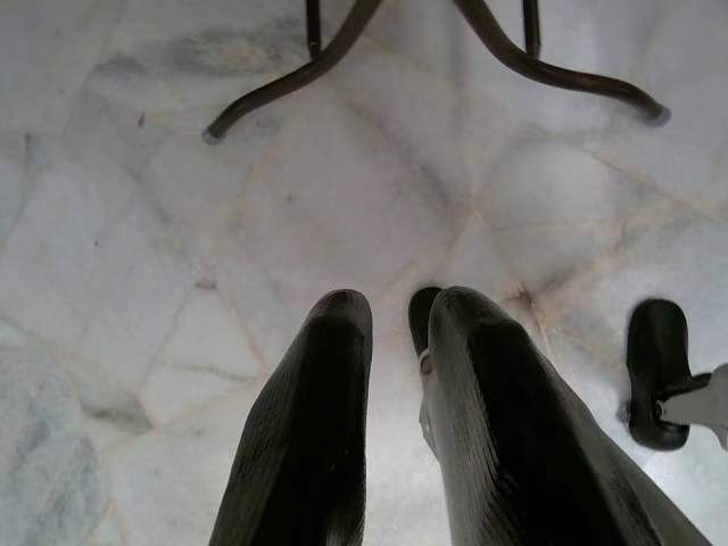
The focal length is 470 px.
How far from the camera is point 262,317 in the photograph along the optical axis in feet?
2.291

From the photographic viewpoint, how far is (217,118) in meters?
0.665

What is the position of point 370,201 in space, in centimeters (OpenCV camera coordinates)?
(0.1, -10.3, 68.5)

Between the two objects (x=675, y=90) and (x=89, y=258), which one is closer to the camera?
(x=675, y=90)

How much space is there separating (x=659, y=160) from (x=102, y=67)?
910mm

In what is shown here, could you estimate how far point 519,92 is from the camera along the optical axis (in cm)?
66.7

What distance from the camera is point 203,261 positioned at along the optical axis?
0.714 metres

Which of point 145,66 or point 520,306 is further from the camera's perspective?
point 145,66

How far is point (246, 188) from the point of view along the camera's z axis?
0.709 m

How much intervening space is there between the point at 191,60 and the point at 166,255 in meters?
0.320

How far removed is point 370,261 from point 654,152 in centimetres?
42.8

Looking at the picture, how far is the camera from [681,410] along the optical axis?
54.8 centimetres

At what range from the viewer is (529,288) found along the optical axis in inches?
25.71

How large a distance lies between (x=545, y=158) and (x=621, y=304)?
0.230 metres

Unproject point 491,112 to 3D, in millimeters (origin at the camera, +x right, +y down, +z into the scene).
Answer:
(177, -232, 670)

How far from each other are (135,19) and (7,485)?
31.80 inches

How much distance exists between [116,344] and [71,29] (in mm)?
586

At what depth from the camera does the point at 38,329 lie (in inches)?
29.41

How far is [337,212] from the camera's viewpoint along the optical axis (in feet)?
2.265

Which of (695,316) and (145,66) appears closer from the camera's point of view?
(695,316)

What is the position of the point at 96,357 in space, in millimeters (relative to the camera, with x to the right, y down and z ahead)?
(-437, 138, 732)
